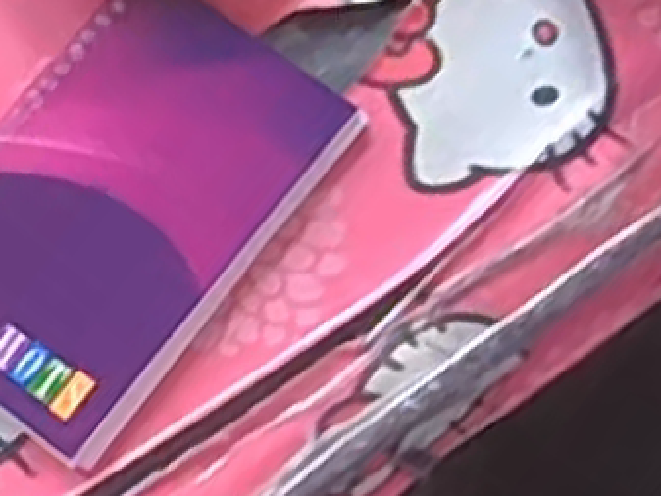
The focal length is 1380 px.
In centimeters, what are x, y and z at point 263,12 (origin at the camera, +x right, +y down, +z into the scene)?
(-2.0, -6.9, 41.4)

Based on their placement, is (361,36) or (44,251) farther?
(361,36)

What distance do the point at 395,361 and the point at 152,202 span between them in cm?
8.1

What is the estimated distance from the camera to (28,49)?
407 mm

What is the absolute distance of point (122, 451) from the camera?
14.52 inches

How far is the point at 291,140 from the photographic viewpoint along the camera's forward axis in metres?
0.398

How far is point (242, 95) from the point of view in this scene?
400 mm

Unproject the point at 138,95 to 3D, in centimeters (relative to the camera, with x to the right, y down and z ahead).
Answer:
(-5.6, -4.4, 39.8)

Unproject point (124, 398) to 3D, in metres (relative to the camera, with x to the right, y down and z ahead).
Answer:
(-0.057, 0.041, 0.373)

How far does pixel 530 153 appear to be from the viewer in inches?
16.06

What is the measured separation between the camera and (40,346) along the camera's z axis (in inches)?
14.61

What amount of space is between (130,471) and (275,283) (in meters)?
0.067

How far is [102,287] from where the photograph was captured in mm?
379

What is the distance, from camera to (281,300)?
38.8 cm

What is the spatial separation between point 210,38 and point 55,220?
71mm

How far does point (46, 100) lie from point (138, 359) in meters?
0.081

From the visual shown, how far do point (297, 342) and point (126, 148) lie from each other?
0.242 feet

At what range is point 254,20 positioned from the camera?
1.355 ft

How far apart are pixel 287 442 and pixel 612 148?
0.128m
